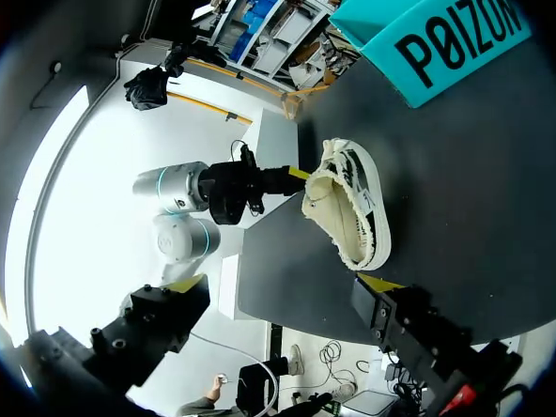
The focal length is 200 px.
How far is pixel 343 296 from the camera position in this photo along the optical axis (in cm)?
31.5

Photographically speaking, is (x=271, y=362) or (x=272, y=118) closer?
(x=272, y=118)

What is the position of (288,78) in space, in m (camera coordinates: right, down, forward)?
(0.137, -1.791, 2.298)

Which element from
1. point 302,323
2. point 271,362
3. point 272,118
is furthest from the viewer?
point 271,362

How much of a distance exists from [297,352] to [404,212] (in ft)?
5.29

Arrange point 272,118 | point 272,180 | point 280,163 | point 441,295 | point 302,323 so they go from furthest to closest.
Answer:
point 272,118 > point 280,163 > point 302,323 > point 272,180 > point 441,295

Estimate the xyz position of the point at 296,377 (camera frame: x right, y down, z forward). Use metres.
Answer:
(0.147, 1.458, 1.241)

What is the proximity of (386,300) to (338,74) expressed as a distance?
6.764ft

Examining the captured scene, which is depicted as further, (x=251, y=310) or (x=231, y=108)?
(x=231, y=108)

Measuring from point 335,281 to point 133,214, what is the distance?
62.41 inches

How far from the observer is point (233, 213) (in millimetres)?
293

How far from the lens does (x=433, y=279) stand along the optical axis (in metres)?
0.18

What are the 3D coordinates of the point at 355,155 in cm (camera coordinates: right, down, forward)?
(13.6, -9.4, 32.1)

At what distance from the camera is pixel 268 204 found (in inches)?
24.31

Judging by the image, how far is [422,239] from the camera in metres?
0.22

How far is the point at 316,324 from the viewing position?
1.135 ft

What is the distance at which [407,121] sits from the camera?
272mm

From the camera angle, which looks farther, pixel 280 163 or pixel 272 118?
pixel 272 118

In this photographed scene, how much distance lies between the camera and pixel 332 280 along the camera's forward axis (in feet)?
1.15

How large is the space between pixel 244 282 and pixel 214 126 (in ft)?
5.36

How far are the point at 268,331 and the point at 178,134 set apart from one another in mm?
2001

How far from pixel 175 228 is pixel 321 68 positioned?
8.015ft

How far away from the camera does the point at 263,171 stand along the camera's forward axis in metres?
0.33
